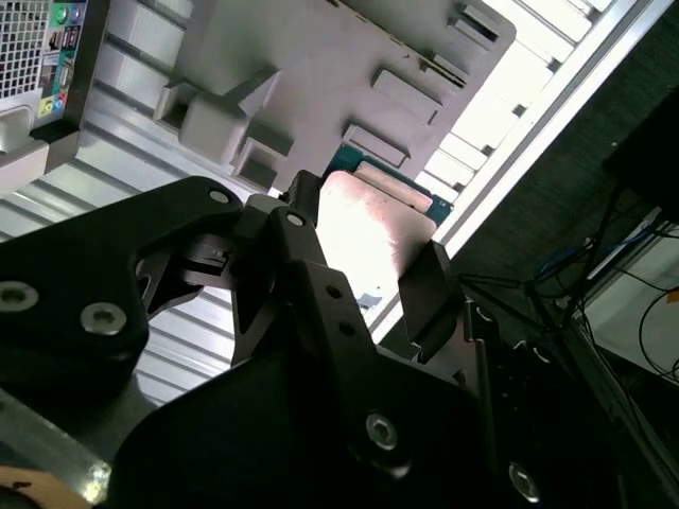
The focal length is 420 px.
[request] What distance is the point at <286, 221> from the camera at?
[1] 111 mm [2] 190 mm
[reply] 1
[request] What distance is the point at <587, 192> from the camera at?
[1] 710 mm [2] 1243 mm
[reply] 2
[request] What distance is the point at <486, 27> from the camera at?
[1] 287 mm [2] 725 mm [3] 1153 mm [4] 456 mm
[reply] 1
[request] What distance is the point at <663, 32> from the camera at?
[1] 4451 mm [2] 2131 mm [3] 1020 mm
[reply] 3
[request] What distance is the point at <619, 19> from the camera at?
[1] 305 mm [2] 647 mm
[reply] 1
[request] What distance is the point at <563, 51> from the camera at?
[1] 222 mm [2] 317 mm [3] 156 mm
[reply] 2
